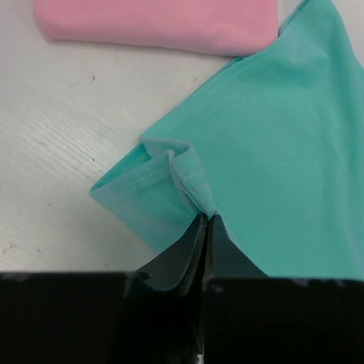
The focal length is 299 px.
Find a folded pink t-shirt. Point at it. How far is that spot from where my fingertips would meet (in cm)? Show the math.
Where the fingertips would meet: pixel (211, 219), depth ≈ 14.9 cm
Folded pink t-shirt: pixel (154, 19), depth ≈ 24.3 cm
Forward = object depth - fingertip depth = 24.3 - 14.9 = 9.4 cm
Right of the fingertips ≈ -4.9 cm
Down from the fingertips ≈ -15.4 cm
Distance = sqrt(forward^2 + right^2 + down^2) = sqrt(9.4^2 + (-4.9)^2 + (-15.4)^2) = 18.7 cm
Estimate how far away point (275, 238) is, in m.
0.31
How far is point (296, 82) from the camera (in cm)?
32.4
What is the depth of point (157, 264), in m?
0.08
